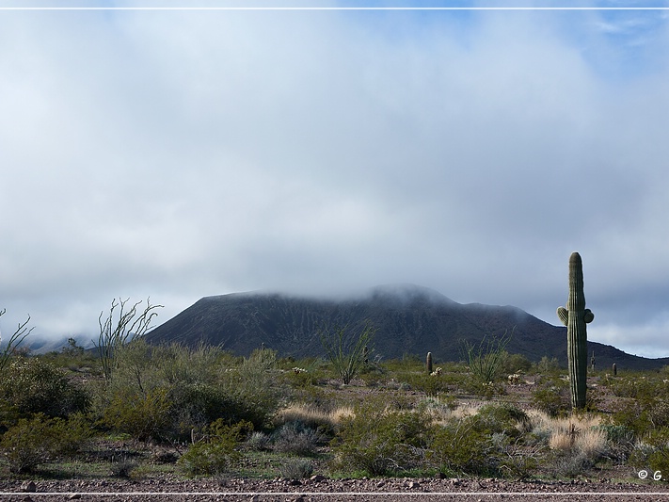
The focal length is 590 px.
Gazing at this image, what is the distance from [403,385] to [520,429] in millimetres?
13476

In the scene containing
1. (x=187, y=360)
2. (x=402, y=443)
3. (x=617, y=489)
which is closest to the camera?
(x=617, y=489)

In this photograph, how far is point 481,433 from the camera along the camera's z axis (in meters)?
10.9

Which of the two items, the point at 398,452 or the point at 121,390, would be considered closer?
the point at 398,452

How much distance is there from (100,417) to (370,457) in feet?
25.9

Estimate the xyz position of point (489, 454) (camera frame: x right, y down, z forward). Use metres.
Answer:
(2.70, 3.53, 10.20)

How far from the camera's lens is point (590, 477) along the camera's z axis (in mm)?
10253

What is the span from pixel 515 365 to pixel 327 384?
73.2 ft

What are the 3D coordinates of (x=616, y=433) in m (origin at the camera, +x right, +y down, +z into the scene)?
(6.26, 4.05, 12.97)

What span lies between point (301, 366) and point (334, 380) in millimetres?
9351

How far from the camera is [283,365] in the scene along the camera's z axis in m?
39.0

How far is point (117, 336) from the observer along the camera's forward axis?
71.7 feet

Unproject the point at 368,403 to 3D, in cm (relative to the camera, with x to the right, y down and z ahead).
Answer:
(74, 333, 1285)

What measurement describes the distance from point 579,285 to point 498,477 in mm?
9609

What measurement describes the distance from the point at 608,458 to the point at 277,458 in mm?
6392

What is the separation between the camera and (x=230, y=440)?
10.5 meters

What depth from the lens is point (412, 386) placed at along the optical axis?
27340mm

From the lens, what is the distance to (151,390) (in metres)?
14.3

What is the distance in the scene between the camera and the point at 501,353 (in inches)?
1279

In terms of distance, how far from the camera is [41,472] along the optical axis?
10178mm

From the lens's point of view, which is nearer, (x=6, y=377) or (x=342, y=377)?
(x=6, y=377)

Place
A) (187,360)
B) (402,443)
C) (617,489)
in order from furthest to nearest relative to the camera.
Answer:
(187,360) → (402,443) → (617,489)

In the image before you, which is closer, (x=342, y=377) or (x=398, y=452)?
(x=398, y=452)
